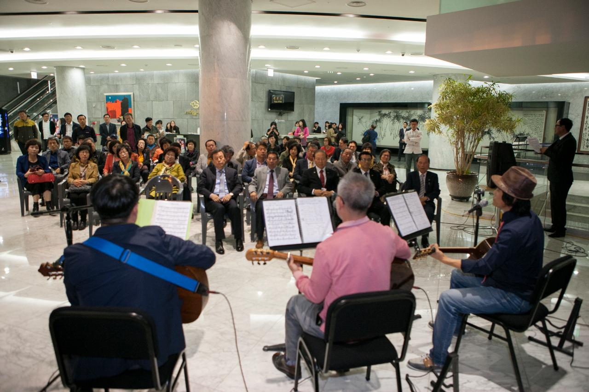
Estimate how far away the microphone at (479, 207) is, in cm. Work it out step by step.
Edges: (468, 214), (484, 198)
Physical size parallel to the image plane ≈ 20.6 cm
Size in the image = √((484 − 468)² + (214 − 198)²) = 23 px
Focal length ≈ 420 px
Depth = focal length × physical size ÷ size in the image = 420 × 20.6 ÷ 23 = 376.2 cm
